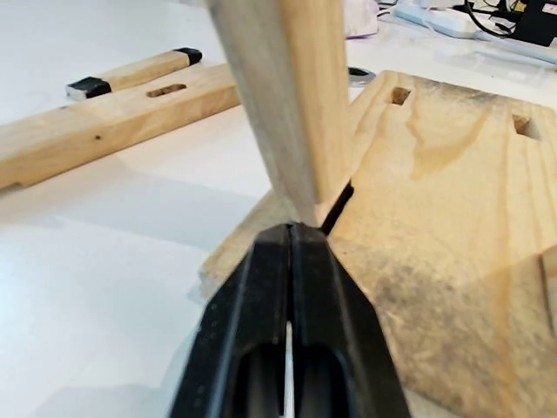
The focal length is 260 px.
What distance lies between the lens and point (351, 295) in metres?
0.063

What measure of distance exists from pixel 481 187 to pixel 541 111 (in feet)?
0.396

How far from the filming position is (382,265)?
94mm

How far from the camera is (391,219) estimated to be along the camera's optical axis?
109mm

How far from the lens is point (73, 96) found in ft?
0.688

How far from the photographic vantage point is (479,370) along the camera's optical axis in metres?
0.072

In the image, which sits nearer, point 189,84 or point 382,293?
point 382,293

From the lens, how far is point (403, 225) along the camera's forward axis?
0.106 m

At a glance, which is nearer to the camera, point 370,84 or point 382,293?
point 382,293

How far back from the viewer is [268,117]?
0.250 feet

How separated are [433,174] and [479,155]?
0.037 metres

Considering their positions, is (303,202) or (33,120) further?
(33,120)

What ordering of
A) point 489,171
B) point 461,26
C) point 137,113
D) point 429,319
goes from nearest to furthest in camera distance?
point 429,319
point 489,171
point 137,113
point 461,26

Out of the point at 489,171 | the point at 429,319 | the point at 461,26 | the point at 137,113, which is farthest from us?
the point at 461,26

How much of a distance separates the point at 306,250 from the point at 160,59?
0.258 meters

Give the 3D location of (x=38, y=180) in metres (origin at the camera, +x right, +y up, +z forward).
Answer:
(-0.142, 0.024, 0.154)

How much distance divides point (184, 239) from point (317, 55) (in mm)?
99

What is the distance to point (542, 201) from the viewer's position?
121 mm

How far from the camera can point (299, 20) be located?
6.3cm

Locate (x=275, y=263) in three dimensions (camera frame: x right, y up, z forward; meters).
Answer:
(-0.002, -0.011, 0.070)

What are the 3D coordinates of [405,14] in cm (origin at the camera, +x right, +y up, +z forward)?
(22.0, 37.0, 47.0)

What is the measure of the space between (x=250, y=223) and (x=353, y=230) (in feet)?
0.137

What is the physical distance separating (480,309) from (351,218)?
0.052 metres
